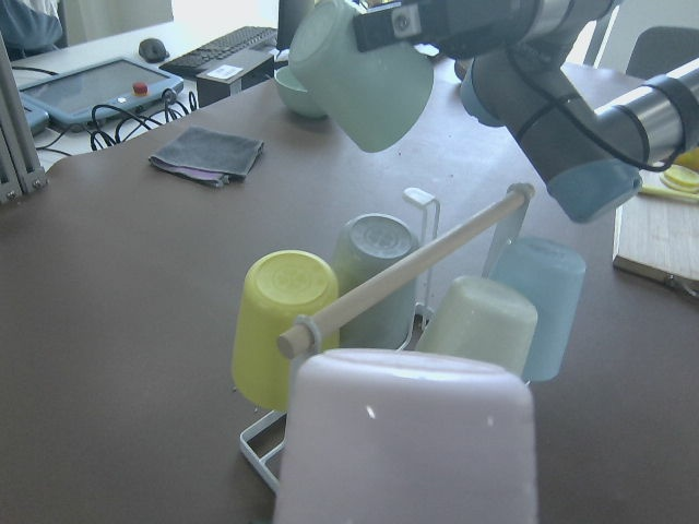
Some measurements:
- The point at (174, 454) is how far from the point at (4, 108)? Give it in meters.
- 0.461 m
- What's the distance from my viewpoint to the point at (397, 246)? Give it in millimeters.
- 347 mm
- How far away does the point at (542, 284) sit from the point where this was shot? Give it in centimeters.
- 34.5 cm
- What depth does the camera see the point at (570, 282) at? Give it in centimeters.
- 34.3 cm
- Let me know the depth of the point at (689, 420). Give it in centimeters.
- 43.8 cm
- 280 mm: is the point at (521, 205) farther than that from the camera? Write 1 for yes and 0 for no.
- 1
